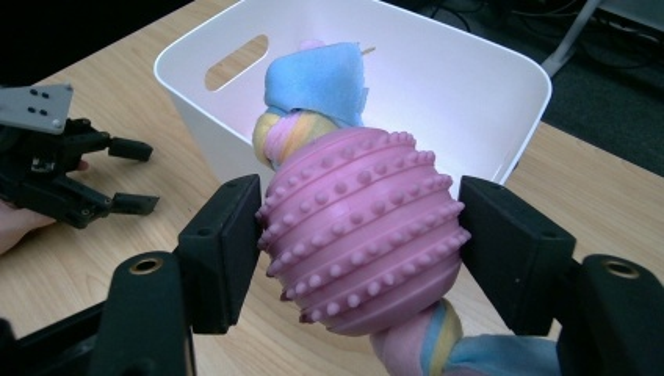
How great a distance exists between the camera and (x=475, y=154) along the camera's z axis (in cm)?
31.8

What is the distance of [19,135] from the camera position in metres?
0.257

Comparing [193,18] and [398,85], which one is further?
[193,18]

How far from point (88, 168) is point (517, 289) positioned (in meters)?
0.451

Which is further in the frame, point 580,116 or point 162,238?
point 580,116

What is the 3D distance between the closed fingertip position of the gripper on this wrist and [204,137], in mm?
194

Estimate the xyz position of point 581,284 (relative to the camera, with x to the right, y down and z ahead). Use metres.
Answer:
(0.047, 0.018, 0.064)

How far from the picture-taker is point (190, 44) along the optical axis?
0.276 meters

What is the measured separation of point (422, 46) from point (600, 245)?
256 mm

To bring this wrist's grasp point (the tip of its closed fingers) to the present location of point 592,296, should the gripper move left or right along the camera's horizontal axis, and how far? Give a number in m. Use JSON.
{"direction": "right", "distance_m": 0.037}

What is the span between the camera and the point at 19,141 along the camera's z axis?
0.264 metres

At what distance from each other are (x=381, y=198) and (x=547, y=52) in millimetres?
1778

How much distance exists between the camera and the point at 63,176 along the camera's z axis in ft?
0.977

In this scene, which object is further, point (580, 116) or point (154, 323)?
point (580, 116)

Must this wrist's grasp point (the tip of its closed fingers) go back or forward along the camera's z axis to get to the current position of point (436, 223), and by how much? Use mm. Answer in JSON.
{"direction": "back", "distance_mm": 33}

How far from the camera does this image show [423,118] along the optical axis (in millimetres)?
340

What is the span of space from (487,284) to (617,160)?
1.365 feet

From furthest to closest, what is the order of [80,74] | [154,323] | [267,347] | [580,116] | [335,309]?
[580,116] > [80,74] > [267,347] > [335,309] > [154,323]

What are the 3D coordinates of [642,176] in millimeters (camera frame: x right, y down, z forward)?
(341, -12, 370)

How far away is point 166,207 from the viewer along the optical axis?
0.357 meters

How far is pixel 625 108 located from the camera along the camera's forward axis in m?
1.290

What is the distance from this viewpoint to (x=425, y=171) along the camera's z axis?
8.6 cm

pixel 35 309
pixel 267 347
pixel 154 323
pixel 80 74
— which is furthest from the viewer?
pixel 80 74

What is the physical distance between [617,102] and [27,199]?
173.8 centimetres

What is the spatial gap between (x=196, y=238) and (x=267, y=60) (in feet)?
1.063

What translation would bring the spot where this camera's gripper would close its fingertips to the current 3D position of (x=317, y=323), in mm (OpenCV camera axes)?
(-21, 109, 177)

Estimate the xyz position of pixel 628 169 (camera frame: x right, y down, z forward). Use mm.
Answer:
(330, -20, 375)
